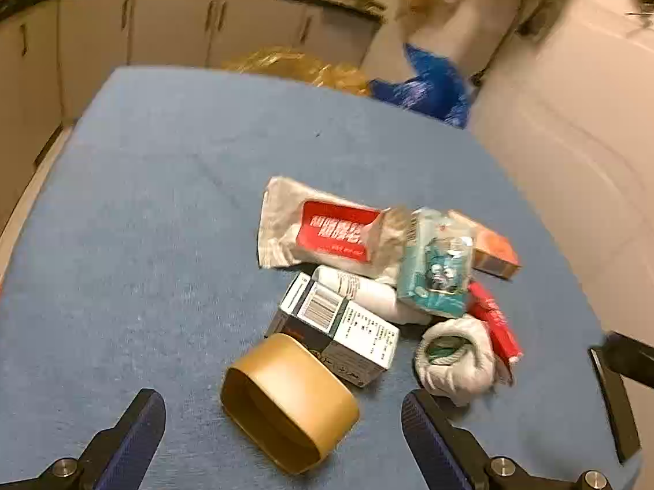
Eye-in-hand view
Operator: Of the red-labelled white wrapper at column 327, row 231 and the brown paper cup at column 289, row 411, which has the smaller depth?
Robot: That would be the brown paper cup.
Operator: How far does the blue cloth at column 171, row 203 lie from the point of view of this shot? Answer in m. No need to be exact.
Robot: Estimated at 0.29 metres.
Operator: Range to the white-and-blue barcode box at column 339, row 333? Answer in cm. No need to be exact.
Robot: Estimated at 21 centimetres.
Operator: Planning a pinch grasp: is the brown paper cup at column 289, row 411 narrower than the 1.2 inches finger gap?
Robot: No.
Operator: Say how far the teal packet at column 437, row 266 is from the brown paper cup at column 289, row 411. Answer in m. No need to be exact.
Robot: Just about 0.16 metres.
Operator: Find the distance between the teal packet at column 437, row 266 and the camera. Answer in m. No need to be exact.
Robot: Its depth is about 0.24 metres.
